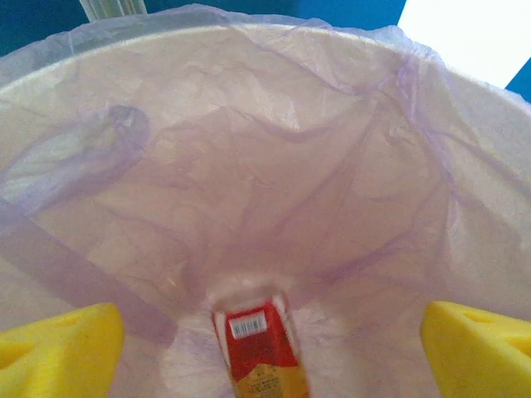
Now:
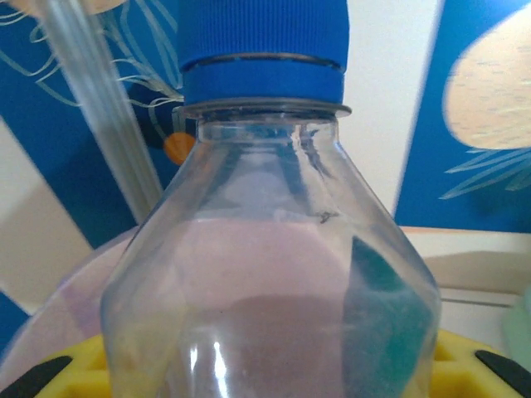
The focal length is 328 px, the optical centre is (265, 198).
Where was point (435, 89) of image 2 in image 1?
out of view
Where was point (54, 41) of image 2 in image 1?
out of view
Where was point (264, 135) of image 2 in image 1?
out of view
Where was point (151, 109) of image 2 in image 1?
out of view
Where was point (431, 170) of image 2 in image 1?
out of view
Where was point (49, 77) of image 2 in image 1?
out of view
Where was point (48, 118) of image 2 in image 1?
out of view
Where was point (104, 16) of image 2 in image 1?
out of view
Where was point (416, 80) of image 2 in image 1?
out of view
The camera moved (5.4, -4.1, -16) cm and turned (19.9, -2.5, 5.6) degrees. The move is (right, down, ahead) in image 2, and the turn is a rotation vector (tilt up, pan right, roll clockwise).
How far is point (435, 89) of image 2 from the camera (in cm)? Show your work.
Match in image 1: out of view, so can't triangulate
Depth ~ 36.4 cm
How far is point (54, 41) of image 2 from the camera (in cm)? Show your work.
Match in image 1: out of view, so can't triangulate
Depth ~ 34.7 cm
